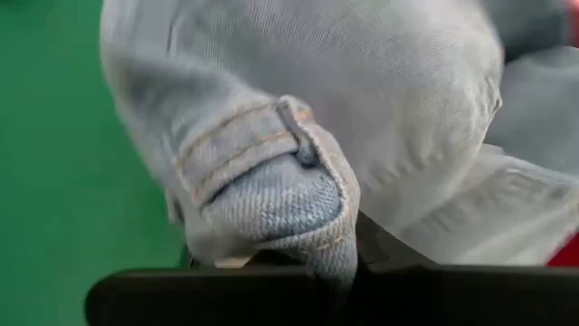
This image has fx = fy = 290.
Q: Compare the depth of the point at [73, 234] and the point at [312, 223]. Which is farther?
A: The point at [73, 234]
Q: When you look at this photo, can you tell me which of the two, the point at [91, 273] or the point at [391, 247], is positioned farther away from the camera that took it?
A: The point at [91, 273]
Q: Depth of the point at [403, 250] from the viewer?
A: About 6.5 centimetres
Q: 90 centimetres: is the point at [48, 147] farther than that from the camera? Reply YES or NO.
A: NO
